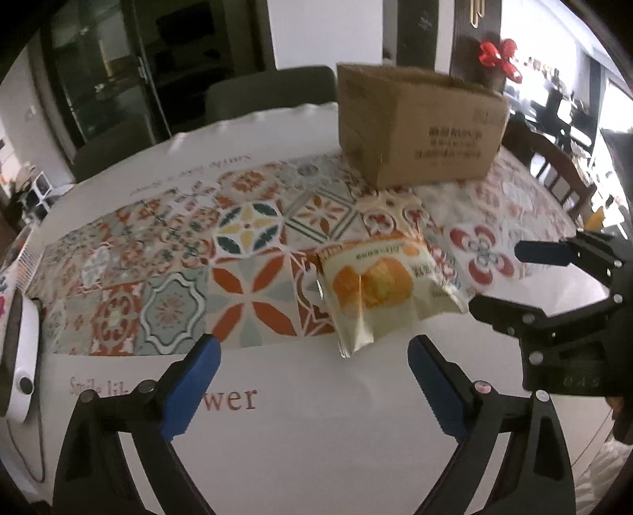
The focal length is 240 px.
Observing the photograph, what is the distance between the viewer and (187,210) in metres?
0.314

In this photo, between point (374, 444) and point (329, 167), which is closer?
point (374, 444)

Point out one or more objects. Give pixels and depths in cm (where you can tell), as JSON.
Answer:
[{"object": "cream snack packet", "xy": [380, 289], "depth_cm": 17.3}, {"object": "open brown cardboard box", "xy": [419, 127], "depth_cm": 22.8}, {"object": "patterned table mat", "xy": [245, 246], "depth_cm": 26.5}, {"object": "wooden chair", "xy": [554, 166]}, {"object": "white appliance", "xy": [16, 357]}]

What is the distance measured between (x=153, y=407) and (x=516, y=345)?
28.5 cm

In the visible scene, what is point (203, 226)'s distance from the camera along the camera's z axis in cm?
29.0

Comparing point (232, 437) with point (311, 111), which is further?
point (311, 111)

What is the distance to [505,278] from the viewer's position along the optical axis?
218 mm

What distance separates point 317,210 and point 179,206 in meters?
0.213

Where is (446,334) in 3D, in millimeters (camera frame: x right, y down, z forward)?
(120, 59, 192)

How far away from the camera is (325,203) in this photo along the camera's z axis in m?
0.295

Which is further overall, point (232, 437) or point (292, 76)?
point (292, 76)

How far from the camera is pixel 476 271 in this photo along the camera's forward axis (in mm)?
226

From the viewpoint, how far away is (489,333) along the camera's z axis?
0.186 metres

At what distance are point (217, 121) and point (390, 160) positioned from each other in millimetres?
509

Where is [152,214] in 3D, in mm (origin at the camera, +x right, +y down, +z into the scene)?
(-257, -88, 320)

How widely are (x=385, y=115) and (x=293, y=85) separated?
1.525 feet

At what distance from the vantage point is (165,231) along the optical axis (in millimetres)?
293

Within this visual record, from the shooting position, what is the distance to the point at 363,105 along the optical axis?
0.809ft
